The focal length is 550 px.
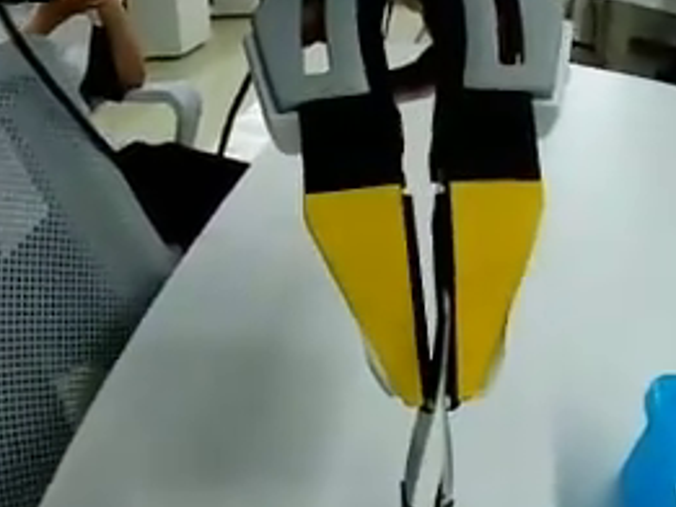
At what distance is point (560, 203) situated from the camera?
35.8 centimetres

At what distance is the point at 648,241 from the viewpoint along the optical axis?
32.0 centimetres

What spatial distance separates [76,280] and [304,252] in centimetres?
13.0

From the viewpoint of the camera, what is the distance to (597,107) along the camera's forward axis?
1.696ft

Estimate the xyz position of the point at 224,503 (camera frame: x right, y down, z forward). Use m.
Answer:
(-0.047, 0.094, 0.192)

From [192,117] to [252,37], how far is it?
35.83 inches

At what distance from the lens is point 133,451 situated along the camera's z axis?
0.692 feet

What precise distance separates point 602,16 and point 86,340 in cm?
302.6

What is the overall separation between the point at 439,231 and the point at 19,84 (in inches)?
9.45

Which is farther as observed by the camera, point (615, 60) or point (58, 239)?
point (615, 60)

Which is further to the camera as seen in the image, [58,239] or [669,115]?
[669,115]

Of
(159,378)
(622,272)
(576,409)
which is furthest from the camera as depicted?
(622,272)

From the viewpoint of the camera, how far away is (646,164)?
0.414 metres

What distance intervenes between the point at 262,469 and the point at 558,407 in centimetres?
13.0

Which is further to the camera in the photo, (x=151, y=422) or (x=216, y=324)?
(x=216, y=324)

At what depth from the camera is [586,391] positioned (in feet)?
0.743

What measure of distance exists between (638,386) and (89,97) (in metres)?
1.025

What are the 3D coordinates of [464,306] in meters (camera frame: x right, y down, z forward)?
(0.025, 0.011, 0.107)

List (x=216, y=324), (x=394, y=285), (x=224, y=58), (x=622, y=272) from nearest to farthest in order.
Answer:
1. (x=394, y=285)
2. (x=216, y=324)
3. (x=622, y=272)
4. (x=224, y=58)

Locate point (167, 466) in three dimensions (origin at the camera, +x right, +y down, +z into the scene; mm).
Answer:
(-73, 85, 205)

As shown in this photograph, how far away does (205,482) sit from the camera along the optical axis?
0.655ft

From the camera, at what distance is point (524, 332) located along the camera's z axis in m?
0.259

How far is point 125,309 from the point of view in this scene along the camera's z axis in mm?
291
